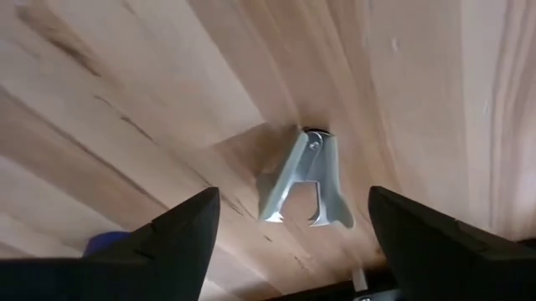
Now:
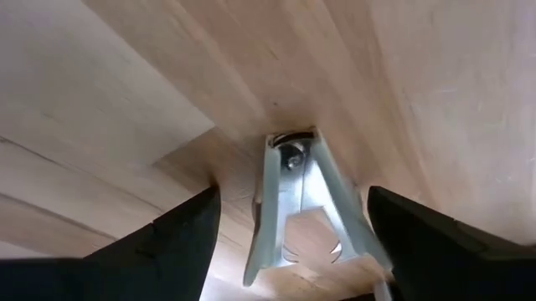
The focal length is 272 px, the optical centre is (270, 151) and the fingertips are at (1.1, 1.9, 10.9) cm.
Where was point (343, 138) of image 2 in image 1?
[345, 137]
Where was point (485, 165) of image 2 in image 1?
[435, 167]
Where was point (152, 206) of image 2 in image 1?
[203, 179]
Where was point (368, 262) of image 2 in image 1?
[348, 244]
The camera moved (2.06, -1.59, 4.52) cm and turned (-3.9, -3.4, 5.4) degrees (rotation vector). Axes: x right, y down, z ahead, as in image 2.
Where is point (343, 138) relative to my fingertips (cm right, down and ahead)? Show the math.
Match in image 1: (345, 137)
Lens distortion: small
Without the rotation = (345, 137) rotated by (3.9, 3.4, -5.4) degrees = (361, 110)
Shift in y = 110 − 138 = -28 px
Pixels from centre = 110 − 151 = -41 px
Depth = (focal length × move down − pixels from centre × move ahead) / shift = (272 × (-1.59) − (-41) × 4.52) / (-28) = (-432.48 − (-185.32)) / (-28) = -247.16 / (-28) = 8.8 cm
Right of the camera = (x − centre x) × depth / focal length = (343 − 270) × 8.8 / 272 = 2.4 cm
Down from the camera = (y − centre y) × depth / focal length = (138 − 151) × 8.8 / 272 = -0.4 cm
From the fingertips = (right, down, depth) − fingertips = (2.4, -0.4, 8.8) − (1.1, 1.9, 10.9) = (1.3, -2.3, -2.1) cm
Between the fingers? no
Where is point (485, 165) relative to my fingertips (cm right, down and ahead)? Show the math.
Match in image 1: (435, 167)
Lens distortion: small
Without the rotation = (435, 167) rotated by (3.9, 3.4, -5.4) degrees = (458, 132)
Shift in y = 132 − 165 = -33 px
Pixels from centre = 132 − 151 = -19 px
Depth = (focal length × move down − pixels from centre × move ahead) / shift = (272 × (-1.59) − (-19) × 4.52) / (-33) = (-432.48 − (-85.88)) / (-33) = -346.6 / (-33) = 10.5 cm
Right of the camera = (x − centre x) × depth / focal length = (485 − 270) × 10.5 / 272 = 8.3 cm
Down from the camera = (y − centre y) × depth / focal length = (165 − 151) × 10.5 / 272 = 0.5 cm
From the fingertips = (right, down, depth) − fingertips = (8.3, 0.5, 10.5) − (1.1, 1.9, 10.9) = (7.2, -1.4, -0.4) cm
Between the fingers? no
